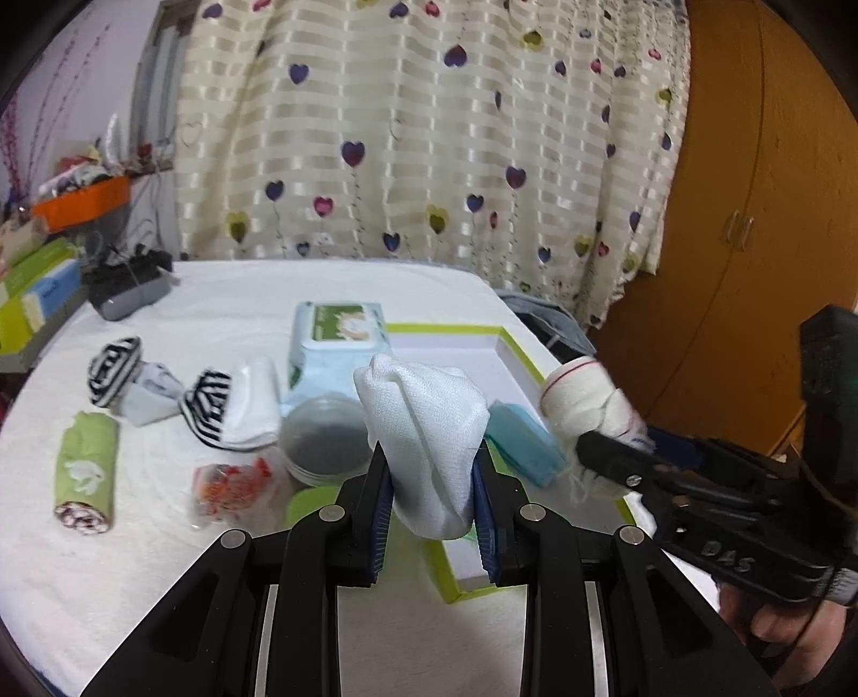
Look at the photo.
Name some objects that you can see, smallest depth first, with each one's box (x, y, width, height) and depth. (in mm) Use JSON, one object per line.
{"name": "red candy bag", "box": [190, 453, 93, 73], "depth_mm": 175}
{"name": "clear plastic container", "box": [280, 393, 92, 93], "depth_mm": 198}
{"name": "blue wet wipes pack", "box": [486, 402, 82, 85], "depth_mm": 264}

